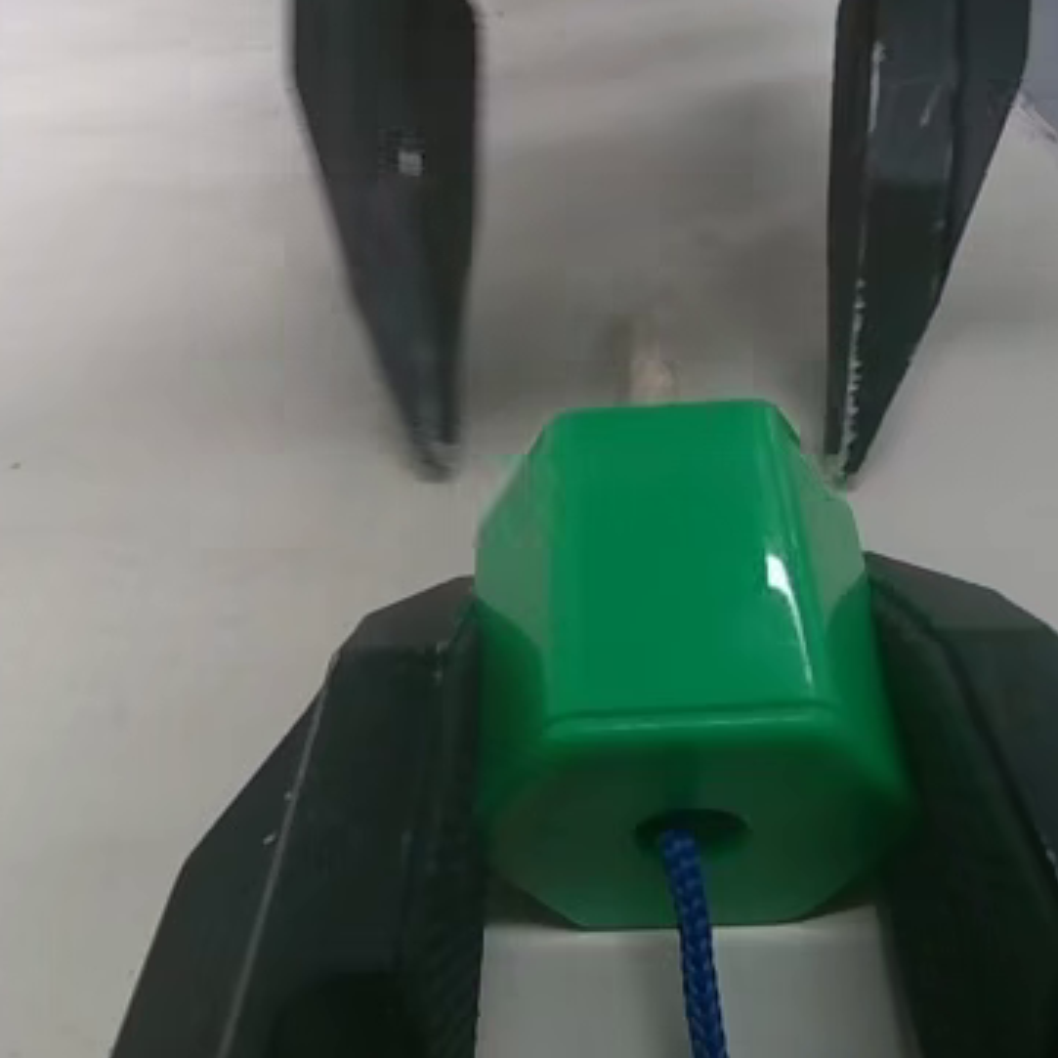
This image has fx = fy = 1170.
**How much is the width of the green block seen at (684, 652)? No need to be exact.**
28 mm

